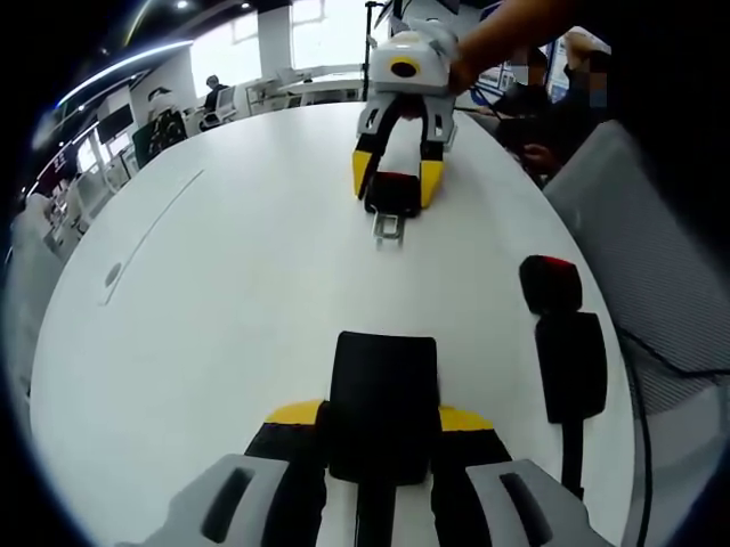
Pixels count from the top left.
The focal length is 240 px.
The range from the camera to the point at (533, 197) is 262mm.
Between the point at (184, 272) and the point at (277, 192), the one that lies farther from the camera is the point at (277, 192).
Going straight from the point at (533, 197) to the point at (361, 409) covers 328mm.
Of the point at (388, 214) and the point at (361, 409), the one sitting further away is the point at (388, 214).
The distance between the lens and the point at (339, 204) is 230mm.
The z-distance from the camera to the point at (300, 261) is 186mm.
